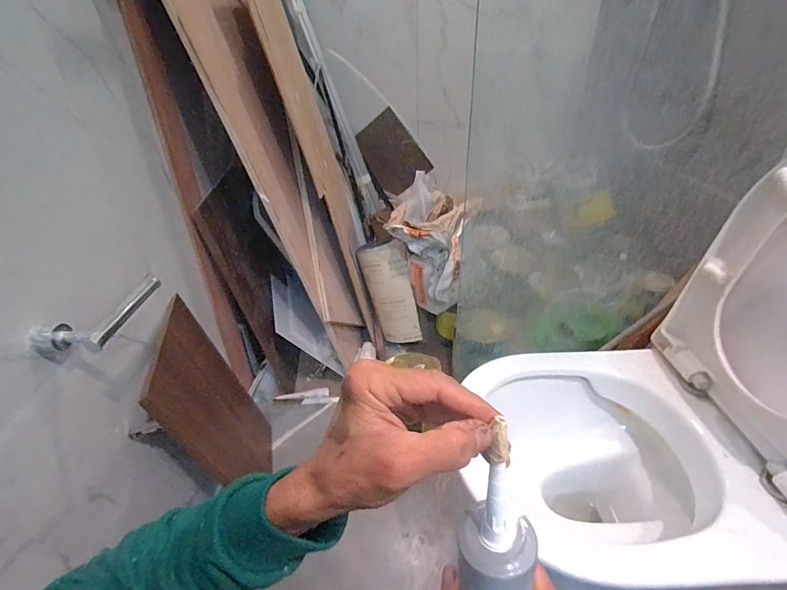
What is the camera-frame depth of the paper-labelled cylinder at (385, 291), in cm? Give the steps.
Opposite edges: (376, 242), (403, 343)
Actual span across the line of sight ~ 34.0 cm
Span in pixels = sqrt((403 - 376)**2 + (343 - 242)**2) = 105 px
Focal length ~ 390 px
Distance = focal length * actual span / span in pixels = 390 * 34.0 / 105 = 126.3 cm
